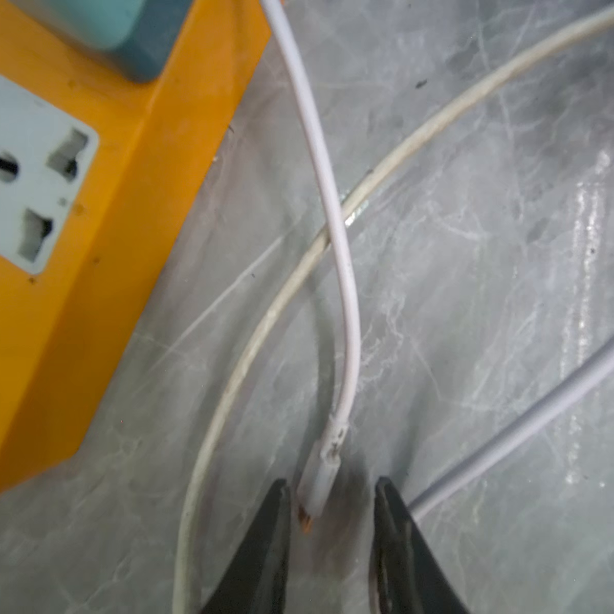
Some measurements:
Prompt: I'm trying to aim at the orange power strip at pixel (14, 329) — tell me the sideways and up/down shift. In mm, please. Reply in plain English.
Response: Jog 74 mm left and 47 mm up.

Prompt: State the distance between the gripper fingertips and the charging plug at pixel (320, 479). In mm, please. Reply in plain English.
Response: Approximately 6 mm.

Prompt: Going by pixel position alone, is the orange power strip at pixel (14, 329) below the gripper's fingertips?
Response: No.

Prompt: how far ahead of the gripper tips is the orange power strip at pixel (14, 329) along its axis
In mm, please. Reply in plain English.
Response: Roughly 6 mm ahead of the tips.

